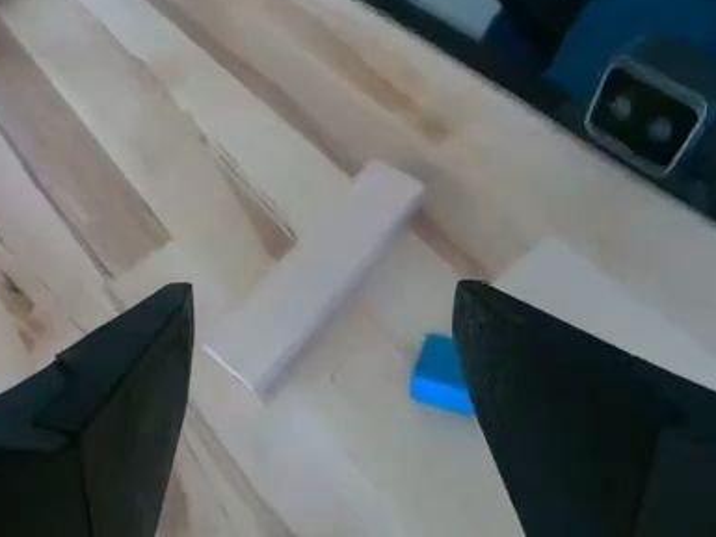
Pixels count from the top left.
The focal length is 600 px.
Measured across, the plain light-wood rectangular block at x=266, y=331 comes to 3.2 cm.
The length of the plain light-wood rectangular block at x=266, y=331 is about 12.1 cm.
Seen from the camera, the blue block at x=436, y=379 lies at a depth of 23.1 cm.
